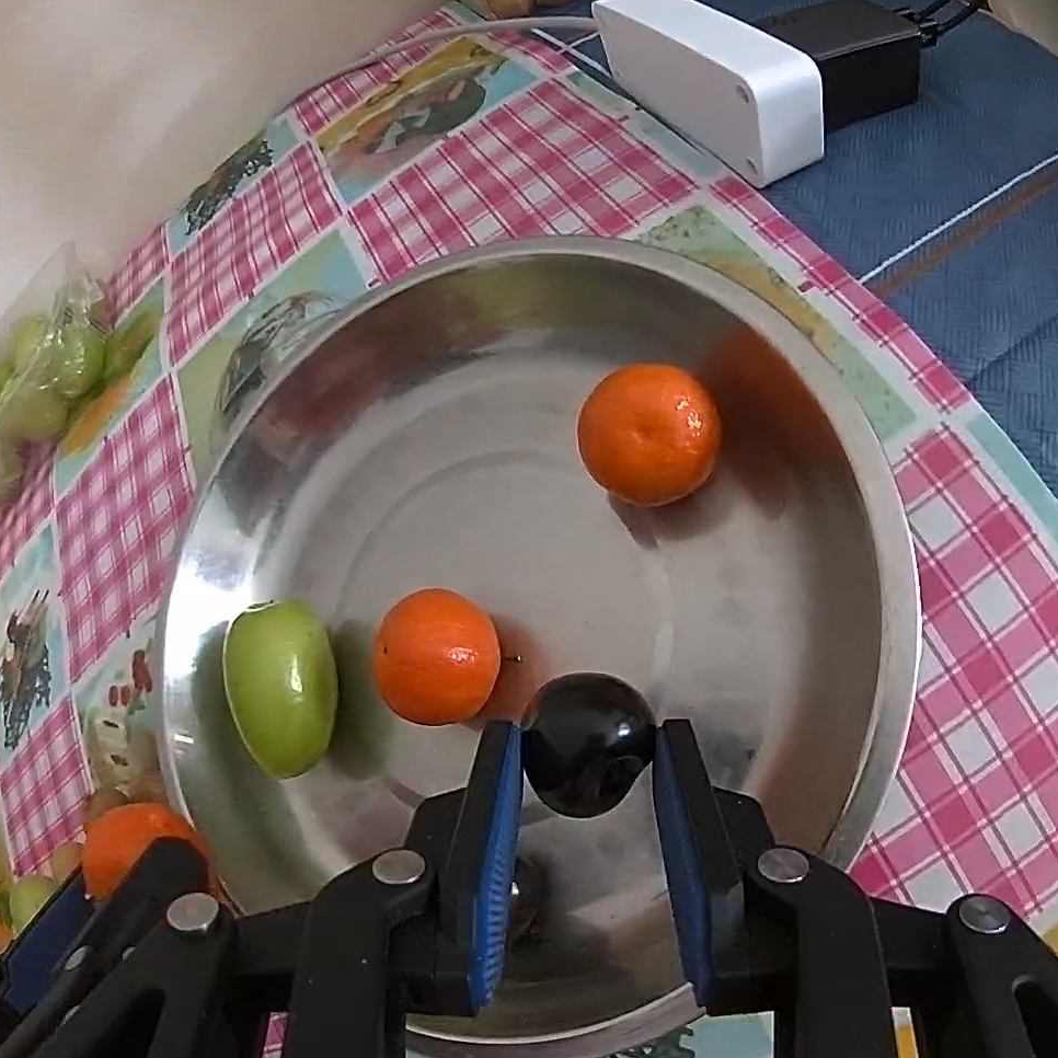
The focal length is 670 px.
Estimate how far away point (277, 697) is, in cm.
17.9
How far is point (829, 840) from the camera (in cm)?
11.8
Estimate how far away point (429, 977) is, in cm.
6.4
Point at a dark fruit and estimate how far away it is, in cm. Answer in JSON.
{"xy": [585, 726], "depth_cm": 11.6}
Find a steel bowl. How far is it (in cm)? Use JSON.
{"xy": [403, 455], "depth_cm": 22.1}
